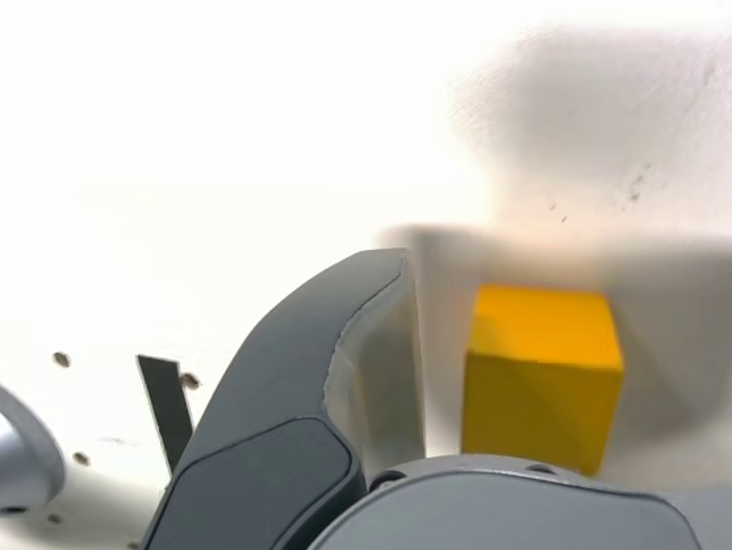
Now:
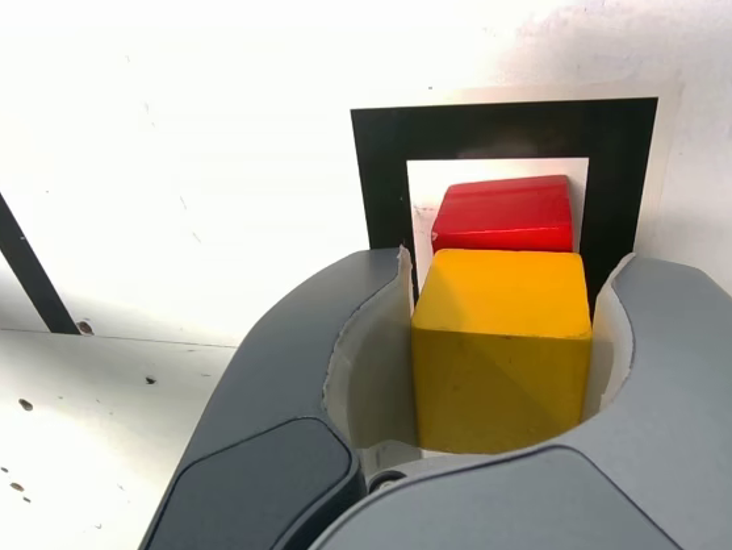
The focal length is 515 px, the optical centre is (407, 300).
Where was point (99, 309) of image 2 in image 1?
out of view
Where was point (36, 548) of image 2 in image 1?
out of view
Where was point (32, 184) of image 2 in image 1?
hidden
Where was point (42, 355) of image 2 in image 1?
out of view
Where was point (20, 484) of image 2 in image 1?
out of view
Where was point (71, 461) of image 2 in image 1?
out of view
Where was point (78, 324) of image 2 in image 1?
out of view
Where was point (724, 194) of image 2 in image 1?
out of view
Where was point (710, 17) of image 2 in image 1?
out of view
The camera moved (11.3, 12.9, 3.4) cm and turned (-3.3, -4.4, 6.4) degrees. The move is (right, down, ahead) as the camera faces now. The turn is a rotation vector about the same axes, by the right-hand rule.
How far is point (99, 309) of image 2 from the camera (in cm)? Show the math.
Same point in image 1: out of view, so can't triangulate
Estimated depth ~ 25.8 cm
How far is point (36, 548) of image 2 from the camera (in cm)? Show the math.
Same point in image 1: out of view, so can't triangulate
Estimated depth ~ 45.2 cm
